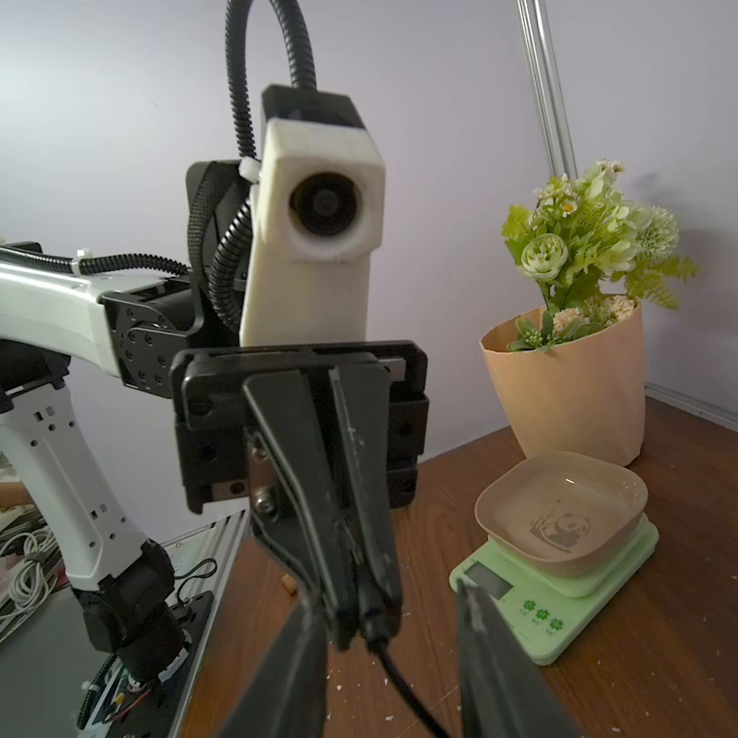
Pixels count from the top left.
What distance separates the flower pot seen at (571, 391) from the beige panda tray seen at (563, 507)?
A: 2.4 inches
B: 1.2 inches
C: 9.8 inches
D: 4.8 inches
Answer:
D
Would you mind estimating how wide the beige panda tray seen at (563, 507) is?
A: 2.5 inches
B: 5.4 inches
C: 1.1 inches
Answer:
B
How far is the flower pot seen at (571, 391) from where the picture was taken?
A: 5.2 inches
B: 2.7 inches
C: 9.9 inches
D: 18.9 inches
Answer:
D
So how far away from us is the beige panda tray seen at (563, 507) in this picture?
A: 12.0 inches
B: 8.3 inches
C: 17.3 inches
Answer:
C
